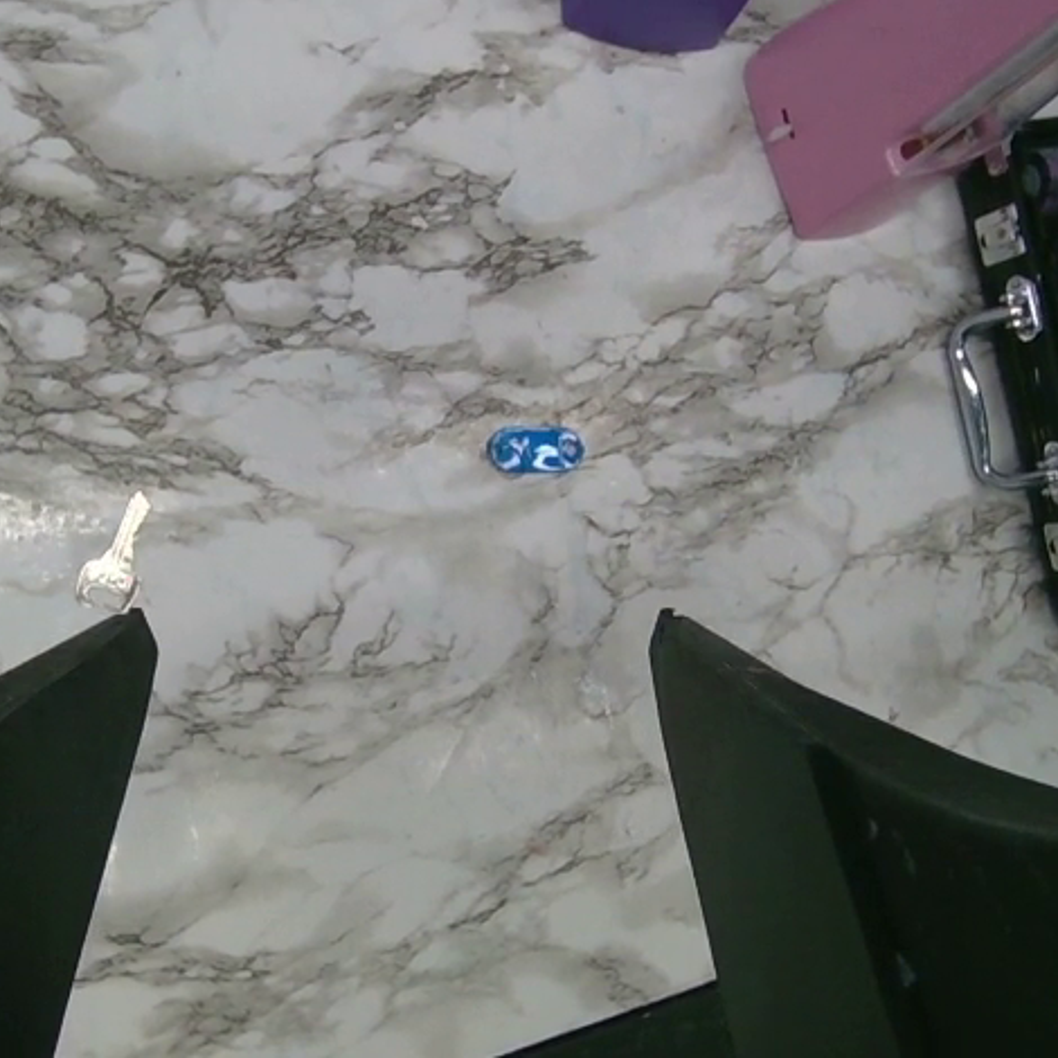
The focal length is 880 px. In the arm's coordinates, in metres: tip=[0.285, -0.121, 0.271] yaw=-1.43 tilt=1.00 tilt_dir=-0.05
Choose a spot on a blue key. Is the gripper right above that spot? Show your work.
Blue key: pixel (518, 451)
Spot straight below the gripper: (258, 624)
Offset right in the image ≈ 0.122 m
Offset up in the image ≈ 0.082 m
Image right, in the arm's axes = (cos(yaw), sin(yaw)) = (cos(-1.43), sin(-1.43)) = (0.140, -0.990)
Image up, in the arm's axes = (-sin(yaw), cos(yaw)) = (0.990, 0.140)
Move = offset right · image right + offset up · image up = 0.122 · (0.140, -0.990) + 0.082 · (0.990, 0.140) = (0.098, -0.109) m
New position = tip + move = (0.285, -0.121) + (0.098, -0.109) = (0.383, -0.230) m
Distance to move = √(0.098² + (-0.109)²) = 0.147 m
Lined up (within 0.02 m)? 0.147 ≥ 0.02, so no
